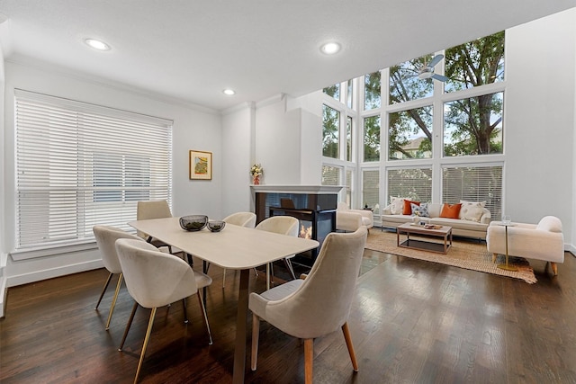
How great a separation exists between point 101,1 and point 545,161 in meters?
7.00

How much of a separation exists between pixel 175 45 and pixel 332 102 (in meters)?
4.29

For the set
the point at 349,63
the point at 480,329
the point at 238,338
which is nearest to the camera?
the point at 238,338

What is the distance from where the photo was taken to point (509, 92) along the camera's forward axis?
5035 millimetres

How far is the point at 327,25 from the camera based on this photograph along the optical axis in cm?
212

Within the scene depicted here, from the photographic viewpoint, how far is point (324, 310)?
119cm

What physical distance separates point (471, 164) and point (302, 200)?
4.48 metres

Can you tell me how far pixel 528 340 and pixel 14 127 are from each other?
17.4 feet

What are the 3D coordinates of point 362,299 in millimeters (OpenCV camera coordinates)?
(757, 1093, 2475)

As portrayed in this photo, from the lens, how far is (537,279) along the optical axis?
298cm

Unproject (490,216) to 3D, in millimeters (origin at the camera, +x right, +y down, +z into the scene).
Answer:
(4353, 521, 5203)

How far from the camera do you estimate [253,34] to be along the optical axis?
7.46ft

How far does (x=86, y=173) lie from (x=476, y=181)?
289 inches

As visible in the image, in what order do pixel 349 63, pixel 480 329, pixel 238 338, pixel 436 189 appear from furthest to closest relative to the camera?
1. pixel 436 189
2. pixel 349 63
3. pixel 480 329
4. pixel 238 338

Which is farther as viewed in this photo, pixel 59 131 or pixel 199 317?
pixel 59 131

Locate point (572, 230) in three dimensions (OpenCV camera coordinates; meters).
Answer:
(5.00, 0.68, 4.26)

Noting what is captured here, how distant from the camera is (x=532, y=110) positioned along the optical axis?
4.79m

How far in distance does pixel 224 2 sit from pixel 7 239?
135 inches

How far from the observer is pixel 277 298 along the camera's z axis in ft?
4.95

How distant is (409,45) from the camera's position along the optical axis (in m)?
2.40

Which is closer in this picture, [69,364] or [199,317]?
[69,364]

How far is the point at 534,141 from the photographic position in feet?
15.6

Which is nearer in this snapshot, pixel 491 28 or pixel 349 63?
pixel 491 28
